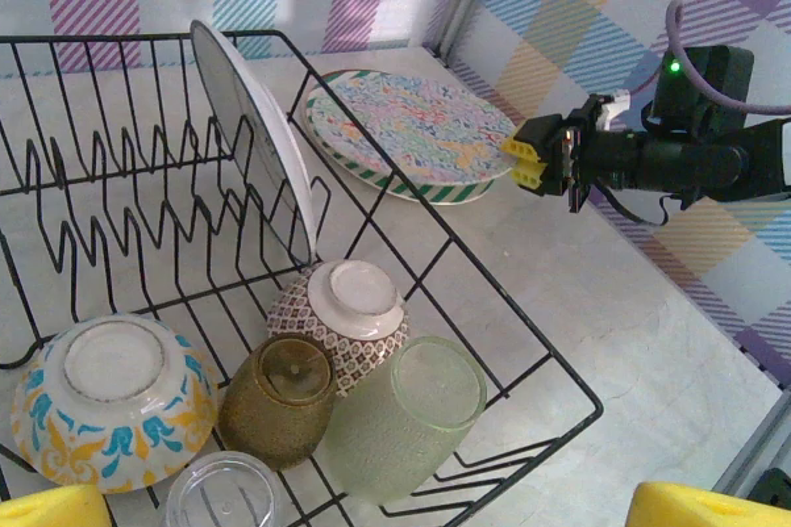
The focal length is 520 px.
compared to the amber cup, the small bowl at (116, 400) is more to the left in this shot.
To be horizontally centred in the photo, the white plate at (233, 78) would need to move right.
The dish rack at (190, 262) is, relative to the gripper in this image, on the left.
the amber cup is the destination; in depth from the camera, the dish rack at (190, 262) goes closer
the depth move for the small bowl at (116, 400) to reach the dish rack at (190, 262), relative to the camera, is farther
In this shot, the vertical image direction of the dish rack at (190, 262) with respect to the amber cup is up.
